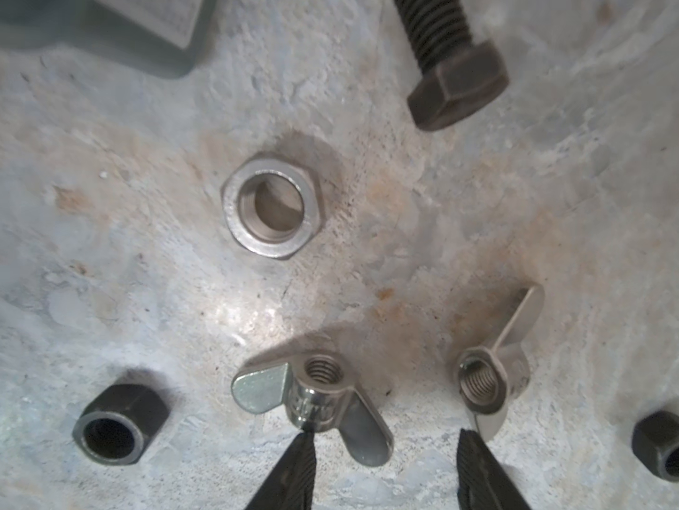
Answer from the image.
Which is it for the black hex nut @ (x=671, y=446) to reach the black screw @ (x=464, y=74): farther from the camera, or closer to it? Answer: closer
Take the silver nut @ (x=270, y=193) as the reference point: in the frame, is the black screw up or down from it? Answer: up
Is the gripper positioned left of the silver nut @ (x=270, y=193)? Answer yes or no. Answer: no
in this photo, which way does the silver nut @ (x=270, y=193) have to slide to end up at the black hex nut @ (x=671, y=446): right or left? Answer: right
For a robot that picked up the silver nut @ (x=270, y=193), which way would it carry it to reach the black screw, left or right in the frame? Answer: right
